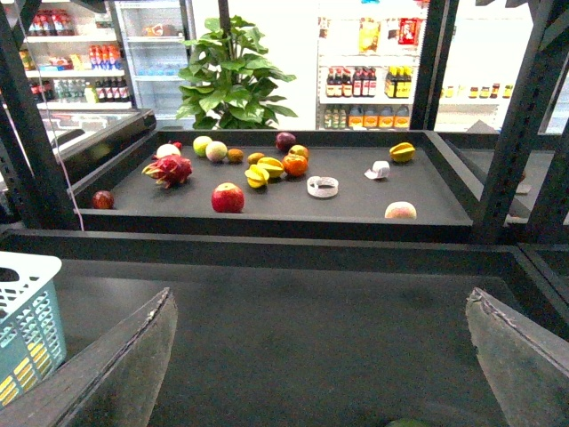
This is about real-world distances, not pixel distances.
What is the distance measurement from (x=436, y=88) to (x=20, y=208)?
1617 millimetres

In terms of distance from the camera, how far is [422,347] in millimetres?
614

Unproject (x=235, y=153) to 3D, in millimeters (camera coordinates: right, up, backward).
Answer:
(-188, 242, -1336)

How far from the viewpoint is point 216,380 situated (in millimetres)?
573

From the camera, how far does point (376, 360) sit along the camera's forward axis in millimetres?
596

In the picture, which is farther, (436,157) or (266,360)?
(436,157)

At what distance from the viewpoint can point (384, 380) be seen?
22.27 inches

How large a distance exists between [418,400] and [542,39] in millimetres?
601

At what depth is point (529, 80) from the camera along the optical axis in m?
0.596

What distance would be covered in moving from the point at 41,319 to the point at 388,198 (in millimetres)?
901

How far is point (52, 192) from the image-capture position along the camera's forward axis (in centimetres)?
86.6

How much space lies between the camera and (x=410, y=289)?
0.733 metres

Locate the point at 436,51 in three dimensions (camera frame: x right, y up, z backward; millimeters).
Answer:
(643, 709, -1495)

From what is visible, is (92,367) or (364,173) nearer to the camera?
(92,367)

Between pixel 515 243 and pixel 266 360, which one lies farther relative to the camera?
pixel 515 243

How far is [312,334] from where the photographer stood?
647 millimetres

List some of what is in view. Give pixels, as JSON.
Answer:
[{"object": "leafy plant", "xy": [234, 79]}]

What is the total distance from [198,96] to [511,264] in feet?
6.218
